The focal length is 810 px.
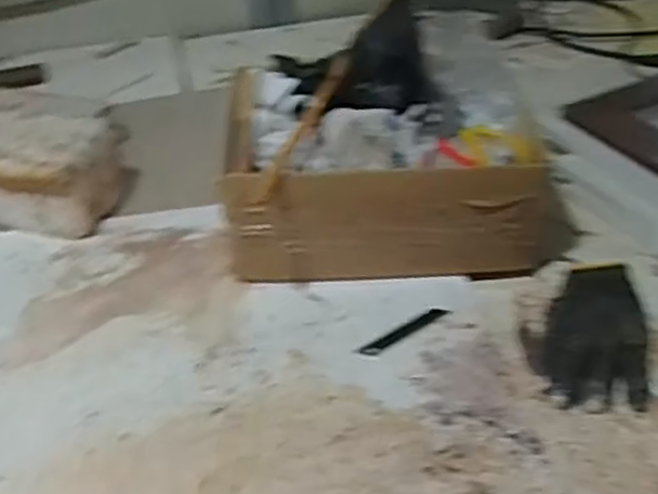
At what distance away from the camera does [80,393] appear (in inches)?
28.75

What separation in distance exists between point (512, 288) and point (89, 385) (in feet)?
1.372

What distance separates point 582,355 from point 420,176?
22.6 centimetres

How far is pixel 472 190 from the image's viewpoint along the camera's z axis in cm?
78.7

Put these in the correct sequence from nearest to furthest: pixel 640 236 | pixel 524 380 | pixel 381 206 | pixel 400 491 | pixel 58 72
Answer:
pixel 400 491, pixel 524 380, pixel 381 206, pixel 640 236, pixel 58 72

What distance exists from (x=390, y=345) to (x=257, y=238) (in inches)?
6.65

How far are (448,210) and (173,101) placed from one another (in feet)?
1.814

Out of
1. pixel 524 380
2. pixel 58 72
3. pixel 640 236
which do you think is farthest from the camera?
pixel 58 72

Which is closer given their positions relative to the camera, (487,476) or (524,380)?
(487,476)

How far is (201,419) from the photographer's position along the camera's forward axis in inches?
26.97

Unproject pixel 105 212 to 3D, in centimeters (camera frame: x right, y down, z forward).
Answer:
(-25.9, -4.0, 94.2)

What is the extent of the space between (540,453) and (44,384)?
17.38 inches

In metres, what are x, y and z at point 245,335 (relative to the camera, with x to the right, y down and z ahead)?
(-0.079, 0.084, 0.769)

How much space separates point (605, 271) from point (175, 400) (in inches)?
16.98

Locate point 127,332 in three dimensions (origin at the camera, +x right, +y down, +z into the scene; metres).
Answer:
(-0.197, 0.083, 0.793)

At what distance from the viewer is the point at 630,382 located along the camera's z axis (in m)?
0.707

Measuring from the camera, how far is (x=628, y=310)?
77.9cm

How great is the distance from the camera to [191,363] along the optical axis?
2.461 ft

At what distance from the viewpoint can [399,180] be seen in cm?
78.6

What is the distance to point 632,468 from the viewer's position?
63.7 cm

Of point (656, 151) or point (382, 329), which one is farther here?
point (656, 151)

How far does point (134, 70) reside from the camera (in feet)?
4.234
